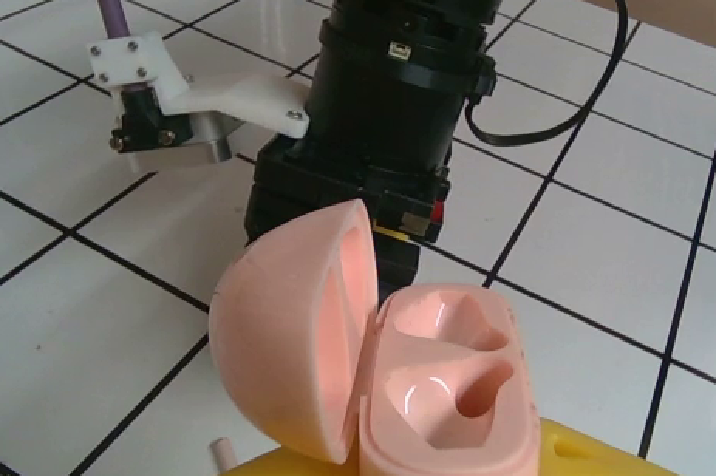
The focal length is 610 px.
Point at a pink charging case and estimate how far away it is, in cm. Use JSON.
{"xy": [424, 377], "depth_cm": 7.7}
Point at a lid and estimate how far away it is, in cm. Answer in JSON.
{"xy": [294, 306], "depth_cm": 6.4}
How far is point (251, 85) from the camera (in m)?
0.228
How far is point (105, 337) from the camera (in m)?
0.276
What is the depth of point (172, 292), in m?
0.298
